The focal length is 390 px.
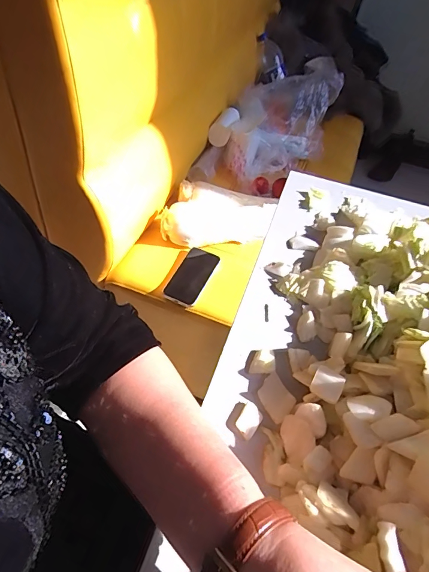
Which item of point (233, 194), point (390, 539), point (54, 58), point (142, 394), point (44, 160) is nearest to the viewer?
point (390, 539)

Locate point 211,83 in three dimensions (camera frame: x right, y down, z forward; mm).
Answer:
(-17, -582, 1158)

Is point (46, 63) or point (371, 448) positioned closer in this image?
point (371, 448)

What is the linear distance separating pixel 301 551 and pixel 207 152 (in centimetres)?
107.8

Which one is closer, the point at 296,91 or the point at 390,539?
the point at 390,539

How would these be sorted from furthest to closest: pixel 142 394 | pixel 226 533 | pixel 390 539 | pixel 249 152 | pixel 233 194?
pixel 249 152 → pixel 233 194 → pixel 142 394 → pixel 390 539 → pixel 226 533

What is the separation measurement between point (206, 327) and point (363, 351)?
48.3 cm

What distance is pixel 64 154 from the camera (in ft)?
2.105

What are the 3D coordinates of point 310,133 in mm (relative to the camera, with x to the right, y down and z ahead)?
(272, -440, 1186)

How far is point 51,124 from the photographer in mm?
613

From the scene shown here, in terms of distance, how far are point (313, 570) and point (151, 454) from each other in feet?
0.378

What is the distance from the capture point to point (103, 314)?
302 millimetres

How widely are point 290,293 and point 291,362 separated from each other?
0.301 feet

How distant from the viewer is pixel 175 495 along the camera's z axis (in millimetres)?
228

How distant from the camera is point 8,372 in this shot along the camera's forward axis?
192 millimetres

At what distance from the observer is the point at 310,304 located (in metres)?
0.421

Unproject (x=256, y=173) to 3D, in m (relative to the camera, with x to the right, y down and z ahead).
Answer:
(0.113, -0.321, 1.153)

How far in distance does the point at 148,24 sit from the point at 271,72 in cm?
83.3

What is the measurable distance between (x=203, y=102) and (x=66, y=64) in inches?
27.43

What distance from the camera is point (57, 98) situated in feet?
1.900

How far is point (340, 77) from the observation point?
1.197 meters

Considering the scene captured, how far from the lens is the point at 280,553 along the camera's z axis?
182mm

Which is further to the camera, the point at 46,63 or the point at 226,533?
the point at 46,63
